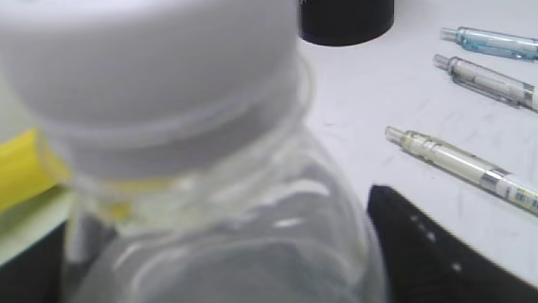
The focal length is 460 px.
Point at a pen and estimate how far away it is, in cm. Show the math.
Position in the image: (460, 163)
Endpoints: (459, 175), (470, 153)
Size in pixels = sqrt((470 - 459)**2 + (175 - 153)**2) = 25 px
Physical size ~ 1.2 cm
Distance from the camera = focal length * physical size / size in pixels = 460 * 1.2 / 25 = 22.1 cm
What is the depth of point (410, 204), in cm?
10.5
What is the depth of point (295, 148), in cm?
26.5
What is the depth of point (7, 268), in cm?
8.0
